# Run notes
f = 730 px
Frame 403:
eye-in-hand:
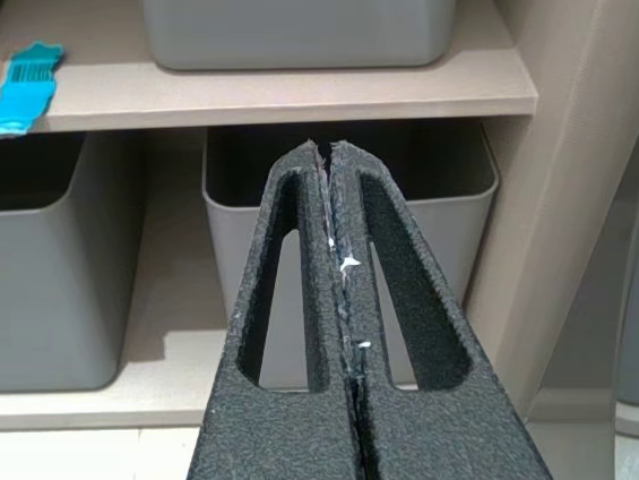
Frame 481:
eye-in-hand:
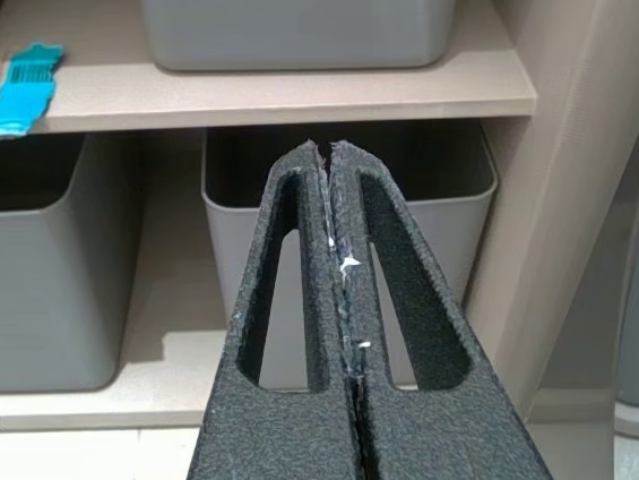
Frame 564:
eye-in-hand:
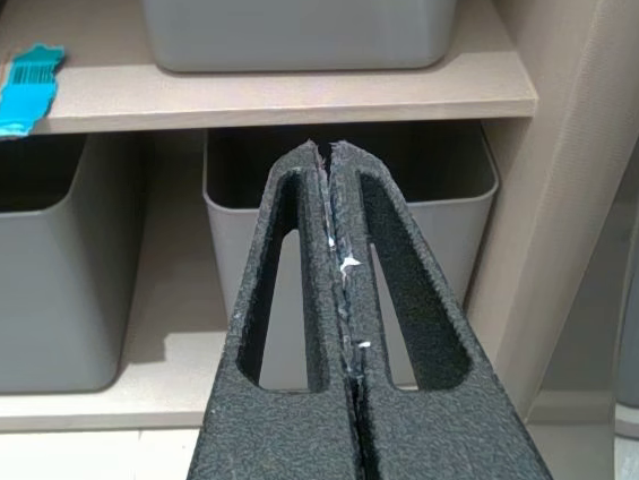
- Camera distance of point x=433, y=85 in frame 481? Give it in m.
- ~0.556 m.
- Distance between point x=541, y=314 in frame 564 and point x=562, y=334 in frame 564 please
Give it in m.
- ~0.051 m.
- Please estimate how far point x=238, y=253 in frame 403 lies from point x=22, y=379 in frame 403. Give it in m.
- ~0.325 m.
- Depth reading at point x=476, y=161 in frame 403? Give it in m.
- ~0.676 m.
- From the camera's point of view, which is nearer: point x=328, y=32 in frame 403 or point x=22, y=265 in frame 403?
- Point x=328, y=32 in frame 403.
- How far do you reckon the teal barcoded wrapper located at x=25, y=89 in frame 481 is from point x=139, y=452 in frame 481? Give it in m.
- ~0.452 m.
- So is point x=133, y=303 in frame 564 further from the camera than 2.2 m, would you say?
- No.
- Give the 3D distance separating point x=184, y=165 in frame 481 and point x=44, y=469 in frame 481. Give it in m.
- ~0.448 m.
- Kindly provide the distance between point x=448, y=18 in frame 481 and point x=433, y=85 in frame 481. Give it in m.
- ~0.050 m.
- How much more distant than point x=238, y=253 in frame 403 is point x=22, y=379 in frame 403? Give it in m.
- ~0.142 m.
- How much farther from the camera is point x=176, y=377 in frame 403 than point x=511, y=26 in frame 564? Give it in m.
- 0.254 m.
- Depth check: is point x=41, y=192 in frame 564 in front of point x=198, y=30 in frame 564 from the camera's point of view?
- No.
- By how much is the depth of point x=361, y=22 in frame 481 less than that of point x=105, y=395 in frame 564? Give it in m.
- 0.307 m.
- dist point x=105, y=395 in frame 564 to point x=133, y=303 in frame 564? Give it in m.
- ~0.124 m.
